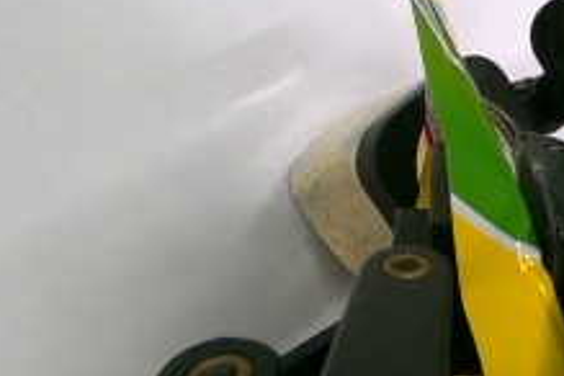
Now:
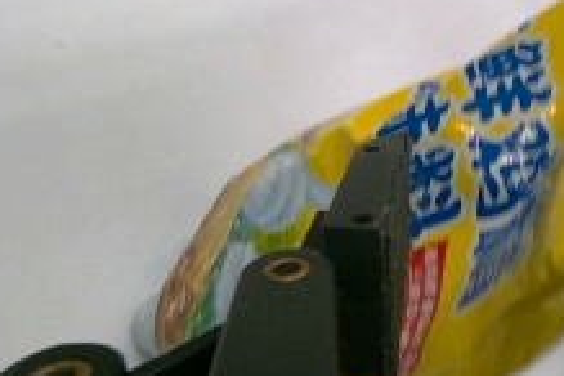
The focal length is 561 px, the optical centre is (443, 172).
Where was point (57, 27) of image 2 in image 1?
out of view
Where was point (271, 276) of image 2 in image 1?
on the gripper
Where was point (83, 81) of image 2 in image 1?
out of view
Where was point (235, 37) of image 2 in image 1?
out of view
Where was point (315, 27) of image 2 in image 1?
out of view
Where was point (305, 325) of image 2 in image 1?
on the gripper
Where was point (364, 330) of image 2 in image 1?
on the gripper
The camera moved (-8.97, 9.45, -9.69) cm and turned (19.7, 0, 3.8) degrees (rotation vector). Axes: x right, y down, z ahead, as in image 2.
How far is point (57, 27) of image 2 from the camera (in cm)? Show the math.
Match in image 1: out of view, so can't triangulate
Depth by eye ≈ 21.8 cm
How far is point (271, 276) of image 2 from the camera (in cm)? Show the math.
Match in image 1: it moves with the camera, so can't triangulate
Depth by eye ≈ 7.0 cm
